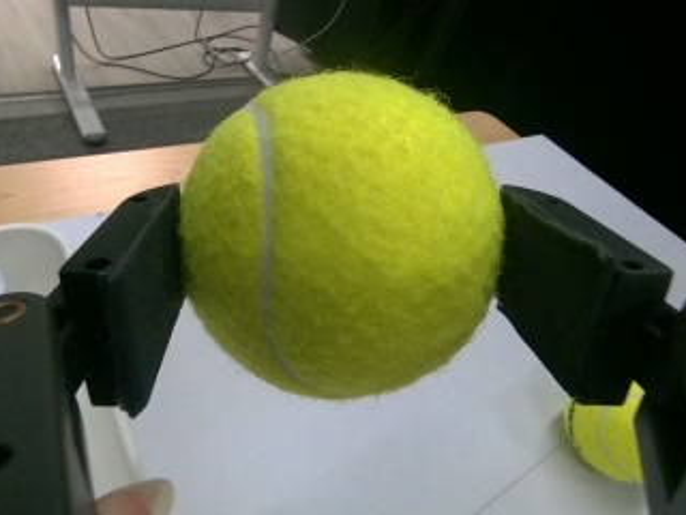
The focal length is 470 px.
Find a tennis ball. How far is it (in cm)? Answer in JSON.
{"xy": [341, 226], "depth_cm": 8.0}
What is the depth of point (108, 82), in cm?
188.8
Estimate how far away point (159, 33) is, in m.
2.336
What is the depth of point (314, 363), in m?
0.090
